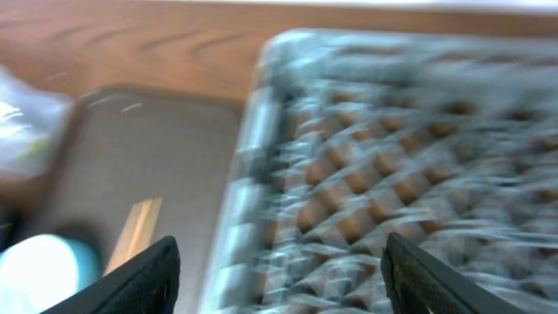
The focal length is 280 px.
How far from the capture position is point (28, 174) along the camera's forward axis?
0.439 metres

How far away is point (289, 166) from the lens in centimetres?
35.0

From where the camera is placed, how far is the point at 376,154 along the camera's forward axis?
1.098 feet

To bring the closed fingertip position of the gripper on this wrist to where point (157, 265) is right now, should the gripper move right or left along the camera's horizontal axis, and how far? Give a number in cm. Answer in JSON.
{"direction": "left", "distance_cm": 3.4}

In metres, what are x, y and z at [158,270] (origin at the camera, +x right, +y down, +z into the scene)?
(-0.034, 0.033, 0.081)

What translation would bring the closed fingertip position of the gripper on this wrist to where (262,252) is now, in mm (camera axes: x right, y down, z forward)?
(-16, 80, 240)

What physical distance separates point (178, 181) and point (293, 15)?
0.294 m

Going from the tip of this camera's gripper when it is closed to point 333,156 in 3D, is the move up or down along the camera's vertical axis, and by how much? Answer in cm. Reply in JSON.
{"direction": "up", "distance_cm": 3.4}

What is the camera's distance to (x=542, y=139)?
0.301 meters

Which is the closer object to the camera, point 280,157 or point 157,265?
point 157,265

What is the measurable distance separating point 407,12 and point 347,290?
363mm

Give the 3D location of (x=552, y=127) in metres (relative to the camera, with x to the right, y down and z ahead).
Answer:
(0.296, -0.030, 0.301)

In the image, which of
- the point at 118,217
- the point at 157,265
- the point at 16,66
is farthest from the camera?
the point at 16,66

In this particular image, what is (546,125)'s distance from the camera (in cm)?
30.2

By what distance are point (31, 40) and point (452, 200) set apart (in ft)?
2.397

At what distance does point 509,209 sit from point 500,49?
0.166m

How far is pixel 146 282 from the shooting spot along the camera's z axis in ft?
0.246

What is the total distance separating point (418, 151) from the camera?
32.5cm

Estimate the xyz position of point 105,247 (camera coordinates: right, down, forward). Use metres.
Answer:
(-0.235, 0.126, 0.387)

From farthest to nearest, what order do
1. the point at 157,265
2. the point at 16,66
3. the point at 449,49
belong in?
the point at 16,66 → the point at 449,49 → the point at 157,265

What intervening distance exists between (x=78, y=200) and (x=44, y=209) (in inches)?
2.29

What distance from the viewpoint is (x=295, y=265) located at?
1.049 feet

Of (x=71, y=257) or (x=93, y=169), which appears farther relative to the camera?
(x=93, y=169)

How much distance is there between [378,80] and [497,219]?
7.61 inches

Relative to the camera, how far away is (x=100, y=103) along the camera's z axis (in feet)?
1.468

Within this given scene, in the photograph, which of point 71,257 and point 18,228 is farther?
point 18,228

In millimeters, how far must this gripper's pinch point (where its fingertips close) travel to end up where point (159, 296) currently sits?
37
